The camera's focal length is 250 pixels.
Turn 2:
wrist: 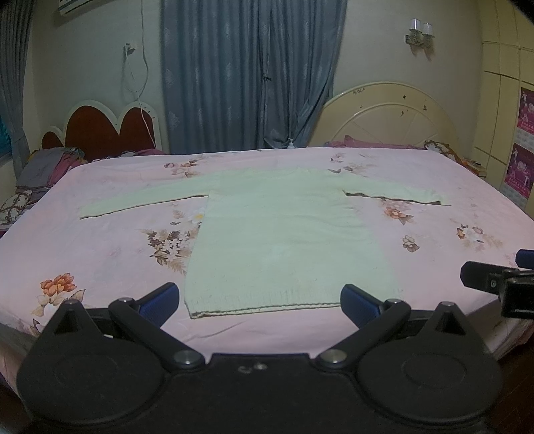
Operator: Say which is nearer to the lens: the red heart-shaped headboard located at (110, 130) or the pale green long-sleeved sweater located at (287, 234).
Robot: It looks like the pale green long-sleeved sweater is nearer.
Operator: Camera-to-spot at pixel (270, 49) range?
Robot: The camera is 1.489 m from the spot at pixel (270, 49).
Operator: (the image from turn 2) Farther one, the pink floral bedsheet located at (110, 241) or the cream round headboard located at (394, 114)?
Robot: My answer is the cream round headboard.
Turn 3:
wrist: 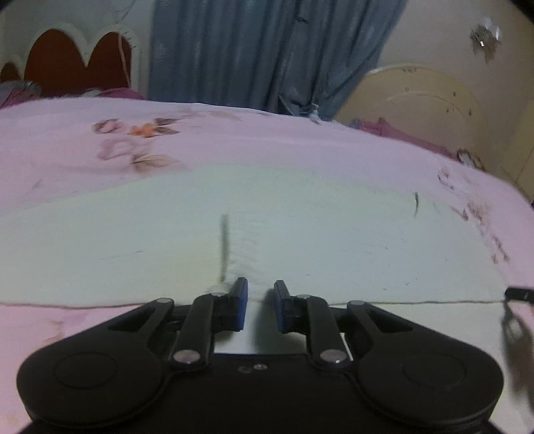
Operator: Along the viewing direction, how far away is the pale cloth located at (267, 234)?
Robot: Close to 0.183 m.
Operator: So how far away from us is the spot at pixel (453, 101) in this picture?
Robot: Around 1.229 m.
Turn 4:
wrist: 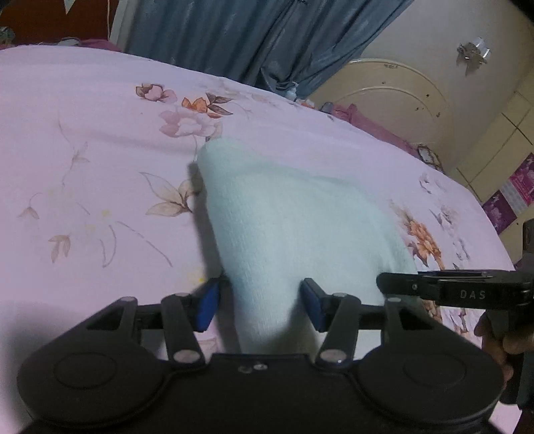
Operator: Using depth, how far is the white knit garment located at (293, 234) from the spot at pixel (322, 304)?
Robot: Just about 0.063 m.
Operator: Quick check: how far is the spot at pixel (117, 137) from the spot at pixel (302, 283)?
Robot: Roughly 0.195 m.
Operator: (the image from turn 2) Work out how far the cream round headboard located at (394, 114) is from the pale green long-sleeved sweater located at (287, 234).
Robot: About 1.953 m, straight-line.
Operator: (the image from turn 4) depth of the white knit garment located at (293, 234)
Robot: Looks like 0.163 m.
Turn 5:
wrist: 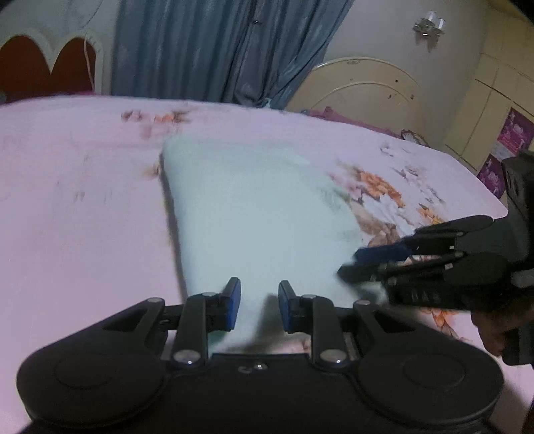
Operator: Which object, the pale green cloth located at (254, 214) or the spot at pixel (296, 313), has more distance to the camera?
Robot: Farther: the pale green cloth located at (254, 214)
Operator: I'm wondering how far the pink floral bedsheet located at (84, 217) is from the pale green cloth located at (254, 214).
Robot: approx 0.176 m
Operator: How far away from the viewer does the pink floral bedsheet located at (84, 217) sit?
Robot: The pink floral bedsheet located at (84, 217) sits about 0.206 m away.
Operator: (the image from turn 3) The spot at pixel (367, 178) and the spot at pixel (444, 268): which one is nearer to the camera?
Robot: The nearer one is the spot at pixel (444, 268).
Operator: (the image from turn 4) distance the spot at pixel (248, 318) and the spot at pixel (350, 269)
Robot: Around 0.092 m.
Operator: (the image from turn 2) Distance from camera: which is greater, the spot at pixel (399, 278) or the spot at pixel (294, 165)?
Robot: The spot at pixel (294, 165), I'd say.
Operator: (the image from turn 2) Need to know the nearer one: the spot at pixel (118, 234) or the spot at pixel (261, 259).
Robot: Should be the spot at pixel (261, 259).
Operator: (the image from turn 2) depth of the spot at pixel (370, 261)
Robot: 0.402 m.
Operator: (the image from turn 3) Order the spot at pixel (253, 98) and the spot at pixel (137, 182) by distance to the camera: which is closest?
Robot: The spot at pixel (137, 182), it seems.
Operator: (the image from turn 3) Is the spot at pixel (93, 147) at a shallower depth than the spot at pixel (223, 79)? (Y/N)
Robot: Y
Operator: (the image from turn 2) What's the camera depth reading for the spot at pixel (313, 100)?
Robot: I'd say 1.707 m.
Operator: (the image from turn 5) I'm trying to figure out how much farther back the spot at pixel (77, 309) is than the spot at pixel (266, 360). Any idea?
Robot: The spot at pixel (77, 309) is 0.084 m farther back.
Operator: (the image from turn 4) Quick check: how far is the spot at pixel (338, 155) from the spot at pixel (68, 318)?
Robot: About 0.363 m.
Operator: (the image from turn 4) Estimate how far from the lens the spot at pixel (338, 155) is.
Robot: About 0.345 m from the camera.
